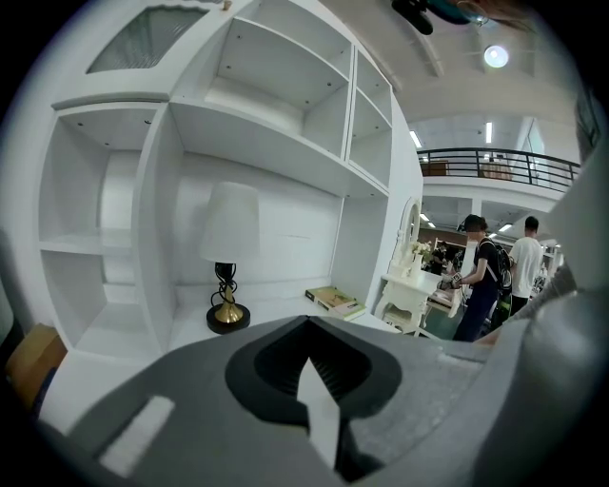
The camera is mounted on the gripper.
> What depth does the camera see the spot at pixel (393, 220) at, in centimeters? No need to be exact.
112cm.
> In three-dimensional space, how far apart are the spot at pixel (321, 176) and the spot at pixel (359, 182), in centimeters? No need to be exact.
13cm.
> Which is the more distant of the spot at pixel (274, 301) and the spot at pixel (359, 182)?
The spot at pixel (274, 301).
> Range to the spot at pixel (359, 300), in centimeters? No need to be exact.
61cm.
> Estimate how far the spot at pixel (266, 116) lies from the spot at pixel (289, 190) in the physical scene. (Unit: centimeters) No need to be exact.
30cm.
